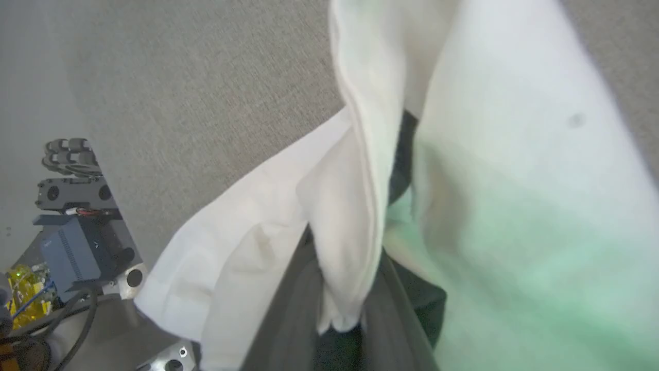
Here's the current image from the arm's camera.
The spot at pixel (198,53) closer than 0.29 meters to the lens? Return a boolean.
true
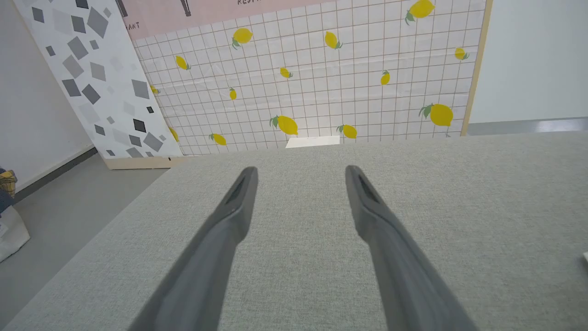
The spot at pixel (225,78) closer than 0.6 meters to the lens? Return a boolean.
false
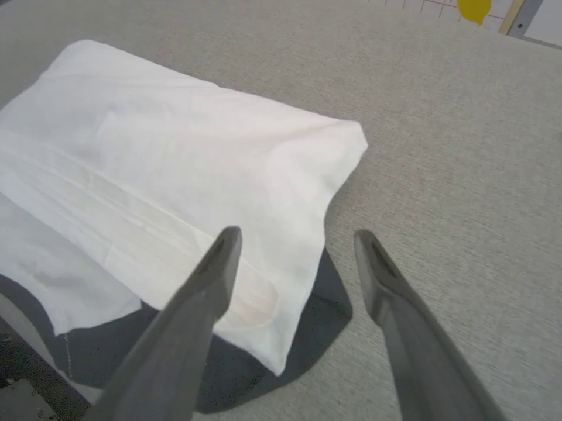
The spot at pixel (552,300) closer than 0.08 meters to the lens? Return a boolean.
false
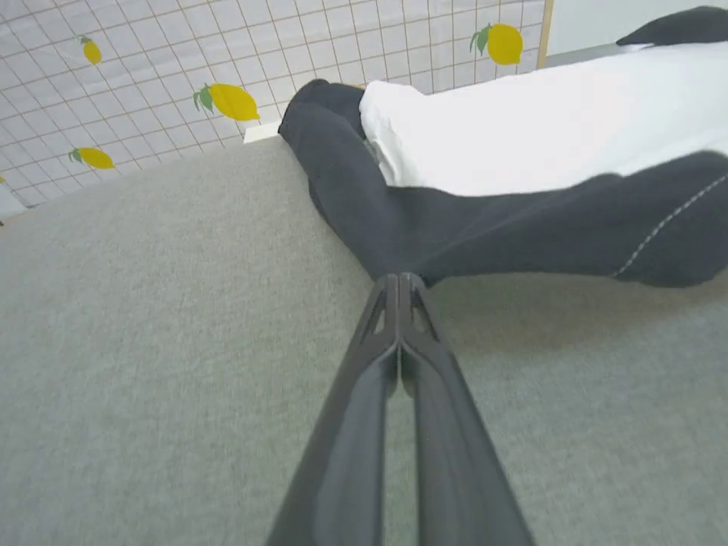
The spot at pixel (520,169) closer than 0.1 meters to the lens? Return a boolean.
false
